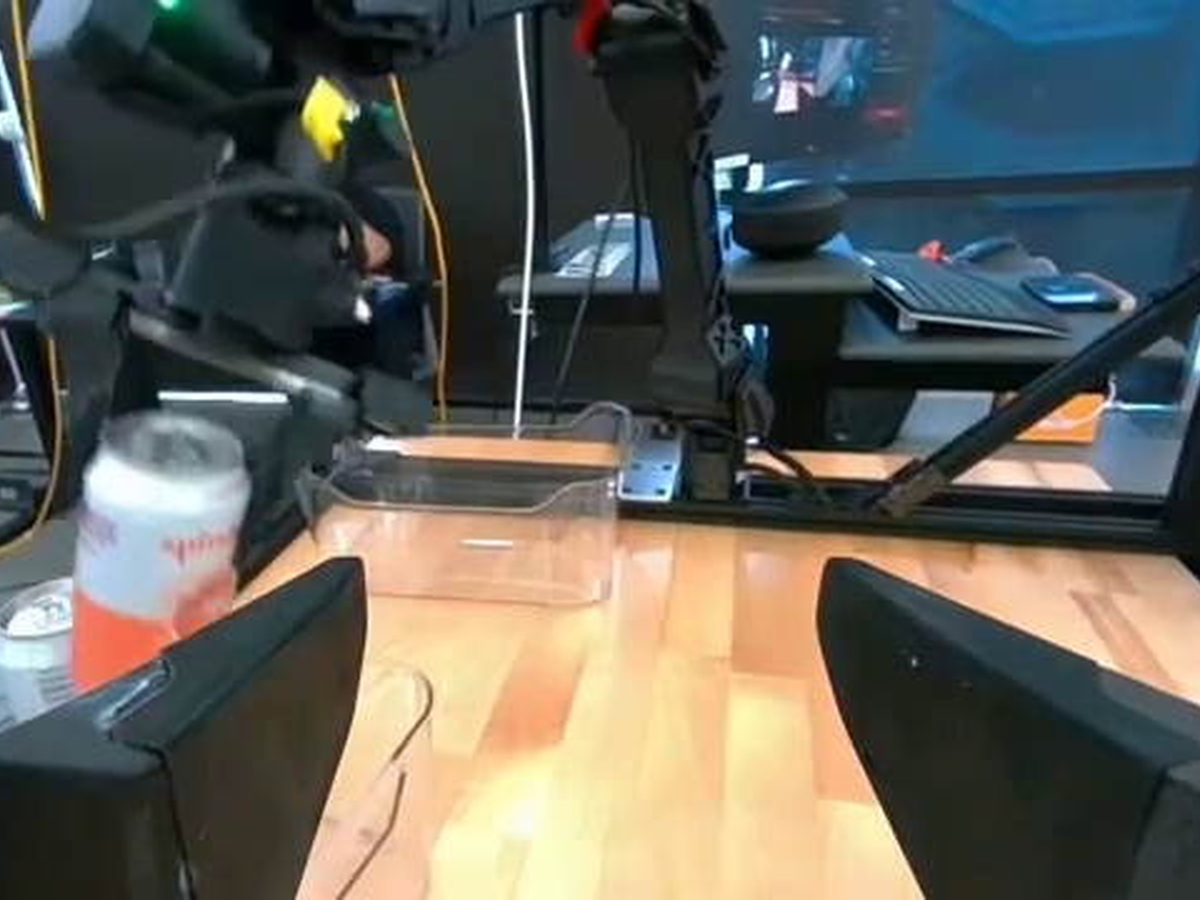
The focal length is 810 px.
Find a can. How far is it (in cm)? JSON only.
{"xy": [151, 516], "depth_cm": 29.2}
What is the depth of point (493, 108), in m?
2.798
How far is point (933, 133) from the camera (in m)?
2.879
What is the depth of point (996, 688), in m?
0.071
